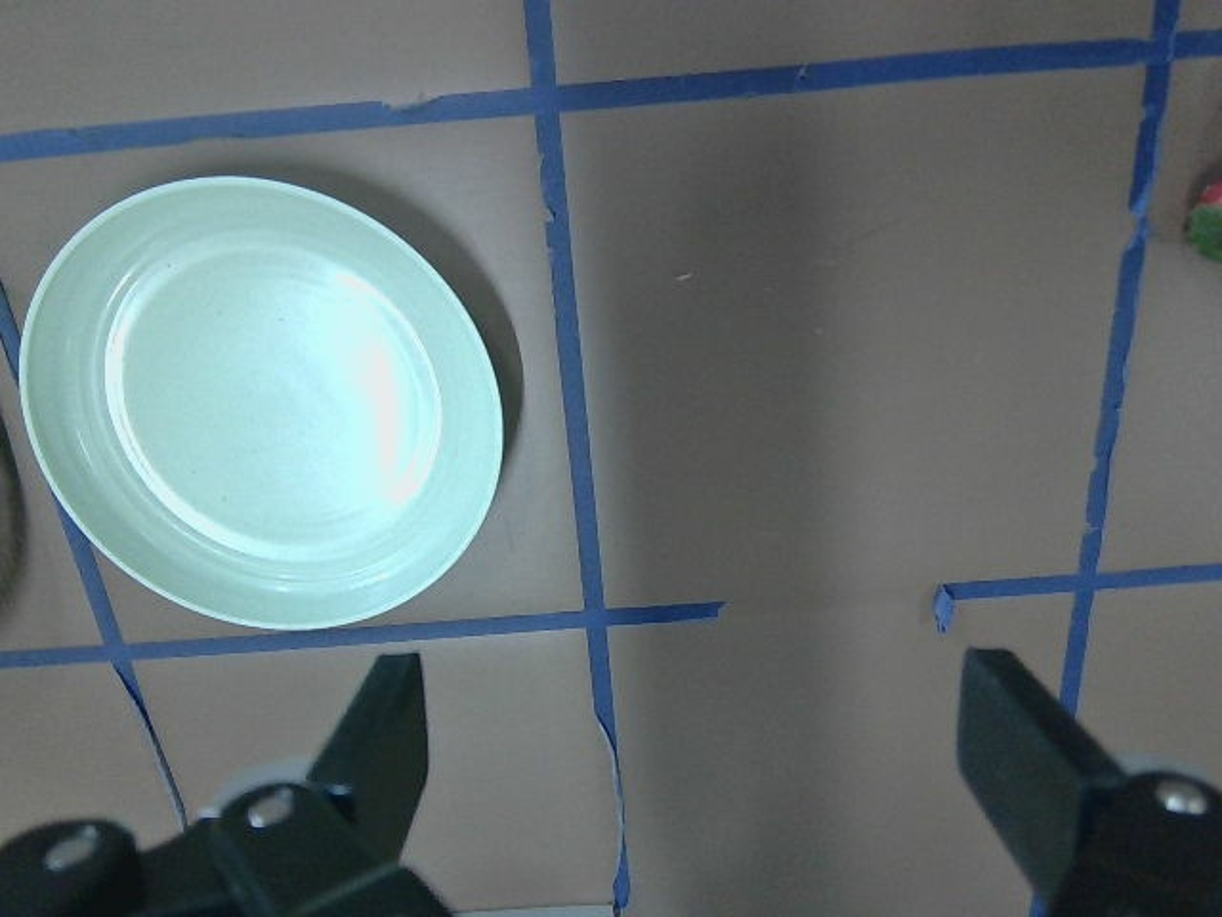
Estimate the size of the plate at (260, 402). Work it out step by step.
Physical size ≈ 19.6 cm
Edge pixels: (51, 263), (469, 542)
Apparent size = √((469 - 51)² + (542 - 263)²) = 503 px
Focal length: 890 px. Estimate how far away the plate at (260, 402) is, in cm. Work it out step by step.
Distance from the camera = focal length · physical size / apparent size = 890 · 19.6 / 503 = 34.7 cm
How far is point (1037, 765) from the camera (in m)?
0.116
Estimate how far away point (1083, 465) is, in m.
0.407
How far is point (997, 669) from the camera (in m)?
0.133
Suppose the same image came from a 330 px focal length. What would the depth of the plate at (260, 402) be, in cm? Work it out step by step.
Distance from the camera = focal length · physical size / apparent size = 330 · 19.6 / 503 = 12.9 cm
